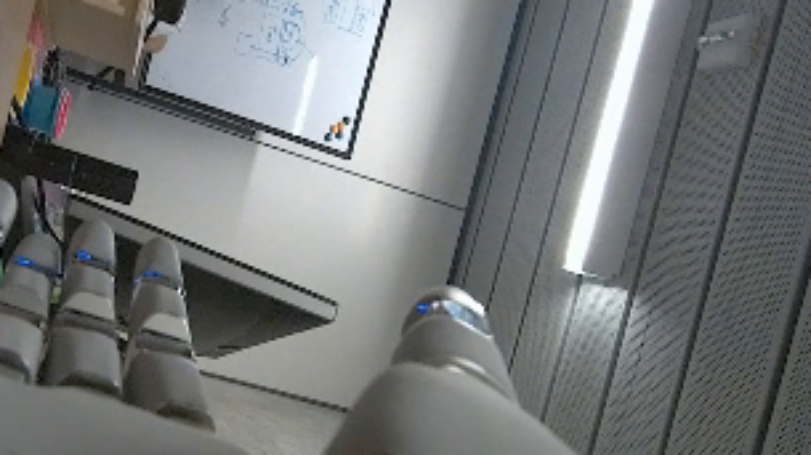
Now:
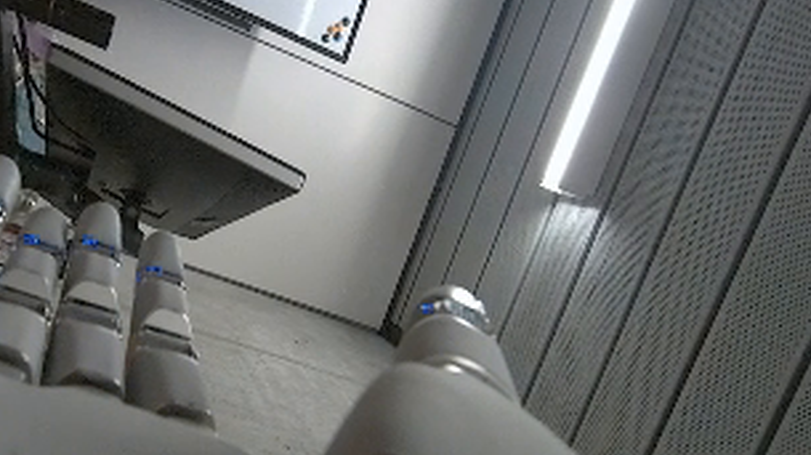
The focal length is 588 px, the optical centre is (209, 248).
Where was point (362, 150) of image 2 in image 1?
[373, 240]
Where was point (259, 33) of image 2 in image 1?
[261, 137]
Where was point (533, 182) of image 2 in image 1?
[552, 264]
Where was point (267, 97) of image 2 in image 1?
[273, 197]
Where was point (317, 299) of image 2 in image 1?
[341, 396]
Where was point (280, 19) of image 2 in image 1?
[281, 123]
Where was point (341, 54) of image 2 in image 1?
[345, 151]
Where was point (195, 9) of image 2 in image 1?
[199, 120]
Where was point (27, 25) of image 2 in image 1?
[47, 185]
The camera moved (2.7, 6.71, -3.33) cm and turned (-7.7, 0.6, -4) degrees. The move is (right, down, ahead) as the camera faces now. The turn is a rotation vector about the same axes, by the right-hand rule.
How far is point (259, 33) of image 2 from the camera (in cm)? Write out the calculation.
Match in image 1: (261, 137)
Lens distortion: small, but non-square pixels can throw off triangulation
Estimated depth ≈ 217.6 cm
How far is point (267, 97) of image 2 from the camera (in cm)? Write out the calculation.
Match in image 1: (273, 197)
Lens distortion: small, but non-square pixels can throw off triangulation
Estimated depth ≈ 226.7 cm
